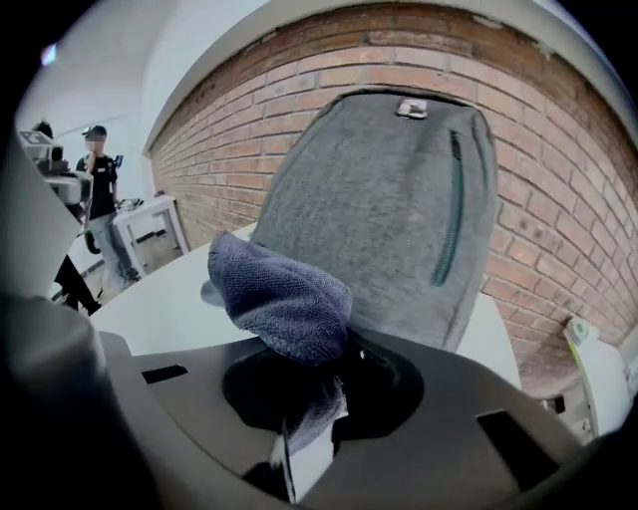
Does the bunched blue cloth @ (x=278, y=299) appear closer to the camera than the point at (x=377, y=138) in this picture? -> yes
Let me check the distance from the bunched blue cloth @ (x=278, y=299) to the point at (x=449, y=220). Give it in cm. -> roughly 13.1 cm
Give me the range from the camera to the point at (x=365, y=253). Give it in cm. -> roughly 10.8 cm
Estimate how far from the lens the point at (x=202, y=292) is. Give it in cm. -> roughly 23.1 cm
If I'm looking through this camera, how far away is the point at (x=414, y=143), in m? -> roughly 0.122 m
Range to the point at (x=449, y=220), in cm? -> roughly 9.2 cm
